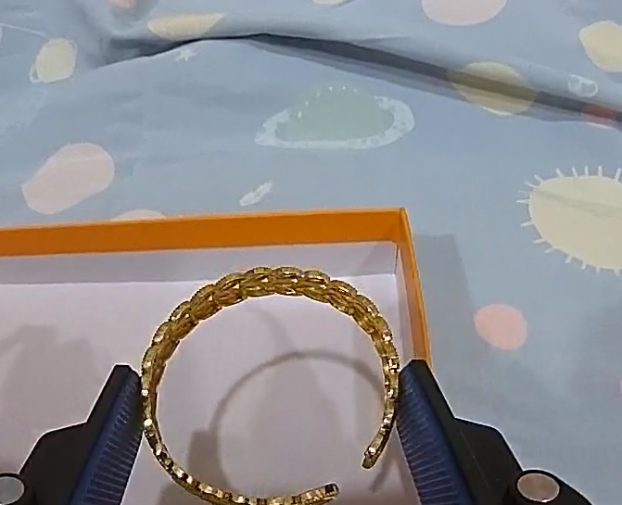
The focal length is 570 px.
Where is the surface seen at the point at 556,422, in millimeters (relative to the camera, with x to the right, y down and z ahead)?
(77, 53, 162)

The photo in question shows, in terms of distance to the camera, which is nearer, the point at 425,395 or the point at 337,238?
the point at 425,395

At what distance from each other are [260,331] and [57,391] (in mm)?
73

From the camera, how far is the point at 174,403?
0.17 m

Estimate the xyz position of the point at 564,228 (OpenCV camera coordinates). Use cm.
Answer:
(10.2, -0.9, 21.5)

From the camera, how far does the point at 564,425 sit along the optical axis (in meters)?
0.16

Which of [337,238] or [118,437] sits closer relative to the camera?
[118,437]

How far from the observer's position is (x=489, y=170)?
240 mm

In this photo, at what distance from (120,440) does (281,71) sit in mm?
215

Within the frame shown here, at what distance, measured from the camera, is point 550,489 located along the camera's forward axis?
7.5 cm

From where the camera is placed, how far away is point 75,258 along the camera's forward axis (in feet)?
0.65

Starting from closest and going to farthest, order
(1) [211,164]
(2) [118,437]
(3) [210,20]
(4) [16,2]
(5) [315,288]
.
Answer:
(2) [118,437]
(5) [315,288]
(1) [211,164]
(3) [210,20]
(4) [16,2]

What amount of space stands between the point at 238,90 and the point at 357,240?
0.12 metres

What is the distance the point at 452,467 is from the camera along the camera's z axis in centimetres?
8.5

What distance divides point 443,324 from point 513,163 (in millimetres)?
92

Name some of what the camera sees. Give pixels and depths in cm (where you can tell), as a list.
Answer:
- pale blue quilt [593,133]: 24.2 cm
- gold bangle [269,384]
- open box [167,231]: 19.1 cm

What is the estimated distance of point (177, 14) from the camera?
11.67 inches

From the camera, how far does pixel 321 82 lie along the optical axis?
272mm
